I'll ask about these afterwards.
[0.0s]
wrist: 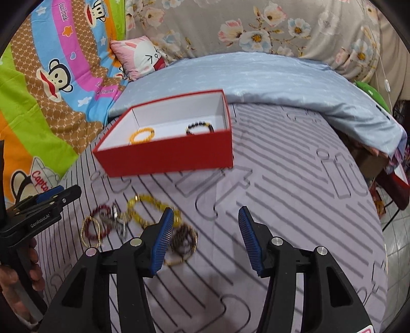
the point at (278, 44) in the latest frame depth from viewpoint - 0.73 meters
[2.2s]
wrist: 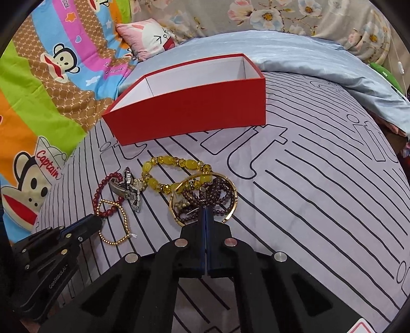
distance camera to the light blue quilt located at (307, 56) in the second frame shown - 0.33 meters
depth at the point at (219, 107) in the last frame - 0.18 meters
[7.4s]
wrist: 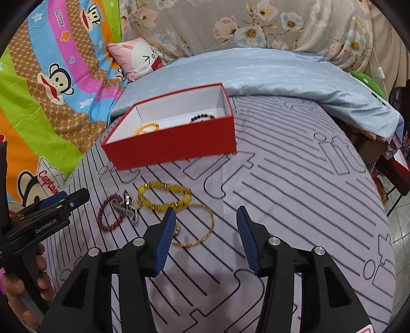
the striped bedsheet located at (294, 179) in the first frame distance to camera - 0.20 meters
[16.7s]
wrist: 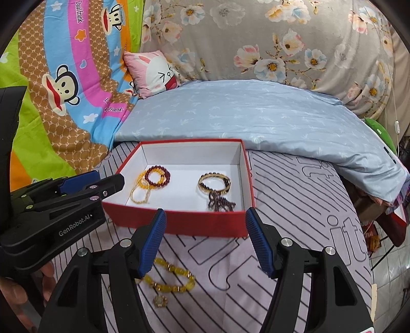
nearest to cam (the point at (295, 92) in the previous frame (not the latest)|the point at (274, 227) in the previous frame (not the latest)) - The point at (274, 227) in the previous frame (not the latest)
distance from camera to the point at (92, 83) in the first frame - 0.50 meters
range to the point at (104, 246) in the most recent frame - 0.21 meters
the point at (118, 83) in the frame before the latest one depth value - 0.61 meters
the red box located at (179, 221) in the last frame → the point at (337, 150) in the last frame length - 0.44 meters
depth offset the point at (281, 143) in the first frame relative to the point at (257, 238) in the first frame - 0.18 meters
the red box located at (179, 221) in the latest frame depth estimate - 0.20 meters
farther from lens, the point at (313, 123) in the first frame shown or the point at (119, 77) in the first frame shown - The point at (119, 77) in the first frame shown
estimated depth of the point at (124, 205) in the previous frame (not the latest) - 0.20 meters
